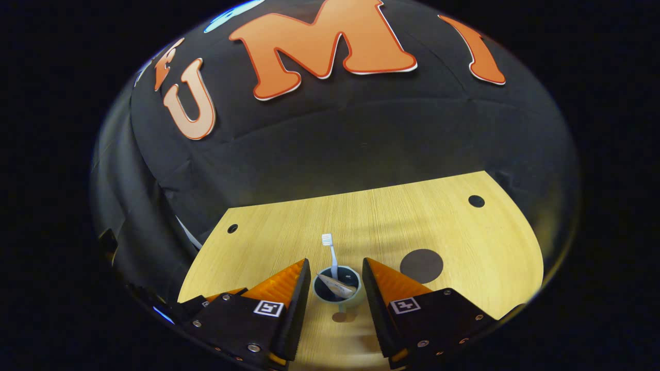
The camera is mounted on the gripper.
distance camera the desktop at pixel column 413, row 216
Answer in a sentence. The z-distance from the camera to the desktop at pixel column 413, row 216 is 0.311 meters.
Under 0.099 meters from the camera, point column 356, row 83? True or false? false
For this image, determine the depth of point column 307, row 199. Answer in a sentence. The camera is separated from point column 307, row 199 by 0.474 meters.
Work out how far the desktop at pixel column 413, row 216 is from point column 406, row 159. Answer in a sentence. The estimated distance from point column 406, row 159 to the desktop at pixel column 413, row 216 is 0.153 meters.
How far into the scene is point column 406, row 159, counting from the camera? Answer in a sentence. The camera sees point column 406, row 159 at a depth of 0.330 meters.
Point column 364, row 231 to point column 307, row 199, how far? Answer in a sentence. A straight line from point column 364, row 231 to point column 307, row 199 would be 0.219 meters long.
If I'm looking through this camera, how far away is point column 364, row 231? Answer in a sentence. Judging by eye, point column 364, row 231 is 0.332 meters from the camera.
